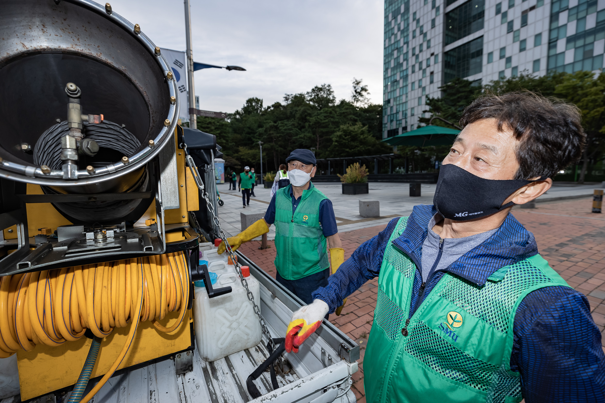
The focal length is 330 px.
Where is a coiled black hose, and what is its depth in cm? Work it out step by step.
Pixel: (91, 131)
Edges: (34, 148), (133, 135)
Apparent span = √((133 − 34)² + (148 − 135)²) = 100 px
True span ≈ 34.2 cm
Depth = focal length × true span / apparent span = 330 × 34.2 / 100 = 112.9 cm
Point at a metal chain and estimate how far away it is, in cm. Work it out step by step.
Pixel: (227, 245)
Edges: (181, 145), (274, 348)
Apparent span = √((274 − 181)² + (348 − 145)²) = 223 px
True span ≈ 90.9 cm
Depth = focal length × true span / apparent span = 330 × 90.9 / 223 = 134.5 cm
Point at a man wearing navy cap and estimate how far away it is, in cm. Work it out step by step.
Pixel: (299, 229)
Edges: (294, 150), (304, 302)
Apparent span = √((304 − 294)² + (302 − 150)²) = 152 px
True span ≈ 85.1 cm
Depth = focal length × true span / apparent span = 330 × 85.1 / 152 = 184.8 cm
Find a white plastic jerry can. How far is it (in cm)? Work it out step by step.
Pixel: (225, 316)
Edges: (215, 360), (242, 267)
Apparent span = √((242 − 215)² + (360 − 267)²) = 97 px
True span ≈ 40.7 cm
Depth = focal length × true span / apparent span = 330 × 40.7 / 97 = 138.5 cm
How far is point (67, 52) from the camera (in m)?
1.013
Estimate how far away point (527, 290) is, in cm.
80.3
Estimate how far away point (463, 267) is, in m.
0.885
